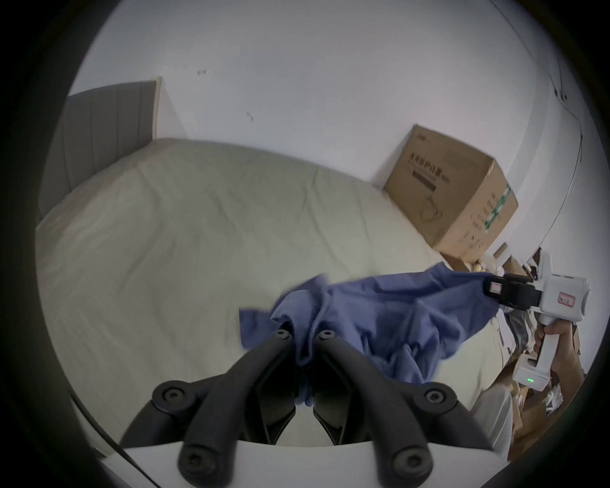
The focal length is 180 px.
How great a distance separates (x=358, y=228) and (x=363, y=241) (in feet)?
0.206

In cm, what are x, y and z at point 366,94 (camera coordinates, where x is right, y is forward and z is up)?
(33.3, 71.8, 81.4)

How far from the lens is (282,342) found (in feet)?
0.271

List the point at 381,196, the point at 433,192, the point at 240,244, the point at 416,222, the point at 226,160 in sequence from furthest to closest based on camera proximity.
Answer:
1. the point at 381,196
2. the point at 416,222
3. the point at 433,192
4. the point at 226,160
5. the point at 240,244

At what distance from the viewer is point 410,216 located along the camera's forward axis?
0.846 meters

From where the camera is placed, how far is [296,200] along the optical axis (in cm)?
54.9

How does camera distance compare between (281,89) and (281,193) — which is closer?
(281,193)

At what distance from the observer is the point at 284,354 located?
0.075m

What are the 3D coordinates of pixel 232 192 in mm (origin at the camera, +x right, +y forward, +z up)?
(-209, 473, 149)

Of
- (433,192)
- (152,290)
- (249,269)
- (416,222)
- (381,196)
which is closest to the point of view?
(152,290)

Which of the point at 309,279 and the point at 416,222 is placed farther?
the point at 416,222

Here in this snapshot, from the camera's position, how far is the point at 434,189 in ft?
2.302

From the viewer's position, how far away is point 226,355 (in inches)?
7.71

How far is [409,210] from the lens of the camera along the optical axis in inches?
33.79

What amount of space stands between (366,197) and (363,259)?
0.485m

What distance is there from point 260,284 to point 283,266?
6.2cm

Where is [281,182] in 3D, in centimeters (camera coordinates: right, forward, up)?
(-8.8, 62.1, 22.5)

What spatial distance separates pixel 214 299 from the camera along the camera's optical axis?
0.250m

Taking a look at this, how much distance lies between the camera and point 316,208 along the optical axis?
554 mm

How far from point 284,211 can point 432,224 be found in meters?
0.684

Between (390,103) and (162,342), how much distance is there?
1294mm

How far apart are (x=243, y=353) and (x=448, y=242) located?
34.63 inches

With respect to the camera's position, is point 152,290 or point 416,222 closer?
point 152,290
